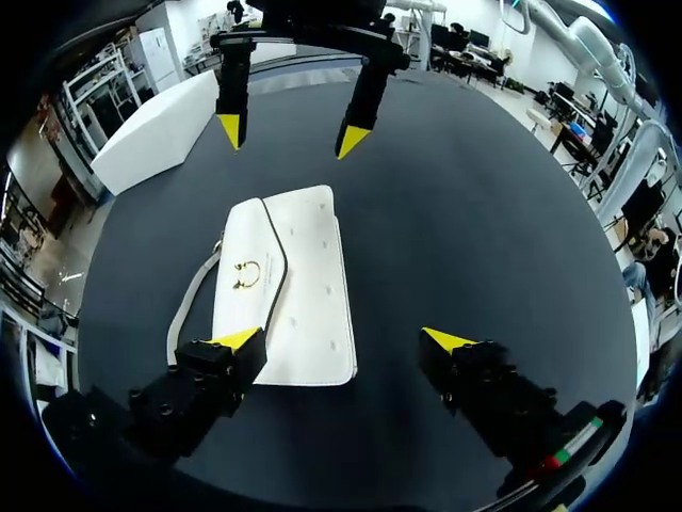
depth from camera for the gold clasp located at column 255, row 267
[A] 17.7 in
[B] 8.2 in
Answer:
[B]
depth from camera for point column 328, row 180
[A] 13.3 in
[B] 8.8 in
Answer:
[A]
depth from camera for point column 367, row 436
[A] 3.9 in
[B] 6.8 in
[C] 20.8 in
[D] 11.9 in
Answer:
[B]
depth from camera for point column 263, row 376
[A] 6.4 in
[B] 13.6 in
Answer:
[A]
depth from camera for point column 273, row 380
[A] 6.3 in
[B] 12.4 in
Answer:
[A]
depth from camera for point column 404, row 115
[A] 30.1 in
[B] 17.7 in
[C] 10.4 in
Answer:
[B]
